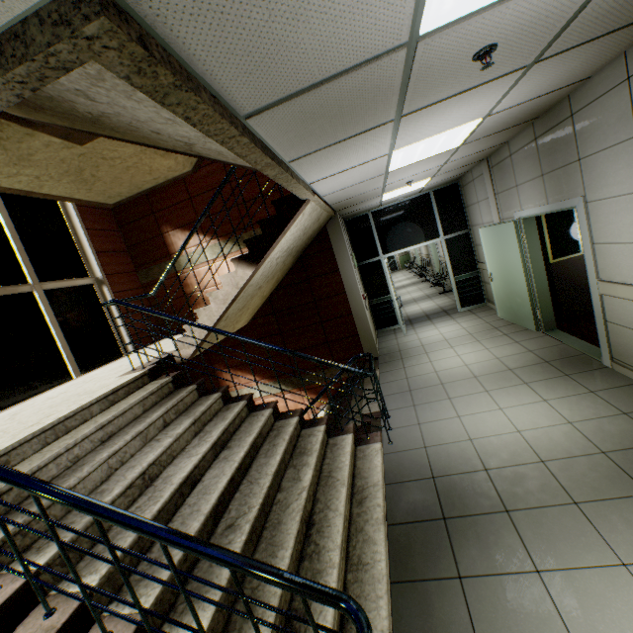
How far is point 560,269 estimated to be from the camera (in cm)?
558

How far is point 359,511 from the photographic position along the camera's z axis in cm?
283

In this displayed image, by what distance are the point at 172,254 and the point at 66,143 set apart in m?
3.12

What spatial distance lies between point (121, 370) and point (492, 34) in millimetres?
5471

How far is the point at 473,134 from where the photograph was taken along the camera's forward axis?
3.84 metres

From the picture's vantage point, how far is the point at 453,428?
3836mm

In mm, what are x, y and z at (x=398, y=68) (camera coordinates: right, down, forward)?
(468, -1421, 1815)

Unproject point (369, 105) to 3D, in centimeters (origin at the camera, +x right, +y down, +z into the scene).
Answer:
(36, -145, 217)

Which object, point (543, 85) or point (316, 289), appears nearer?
point (543, 85)

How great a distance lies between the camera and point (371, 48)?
1555 mm

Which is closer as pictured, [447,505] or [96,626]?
[96,626]

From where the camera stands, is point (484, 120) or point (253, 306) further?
point (253, 306)

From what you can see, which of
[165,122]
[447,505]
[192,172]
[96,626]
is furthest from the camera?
[192,172]

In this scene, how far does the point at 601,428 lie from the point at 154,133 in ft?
16.4

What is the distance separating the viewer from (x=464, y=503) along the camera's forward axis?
110 inches

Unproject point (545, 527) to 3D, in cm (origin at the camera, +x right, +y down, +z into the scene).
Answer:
(172, 158, 238)

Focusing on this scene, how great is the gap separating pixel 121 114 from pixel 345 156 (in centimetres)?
191

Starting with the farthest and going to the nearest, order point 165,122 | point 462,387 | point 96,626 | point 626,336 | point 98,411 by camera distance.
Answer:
point 462,387 > point 626,336 > point 98,411 > point 165,122 > point 96,626

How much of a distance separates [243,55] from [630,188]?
374 cm

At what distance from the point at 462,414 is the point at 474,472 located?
1.05 m

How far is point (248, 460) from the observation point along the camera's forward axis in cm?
312

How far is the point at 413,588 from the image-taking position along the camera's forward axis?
2246 millimetres

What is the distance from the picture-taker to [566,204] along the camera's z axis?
402 cm
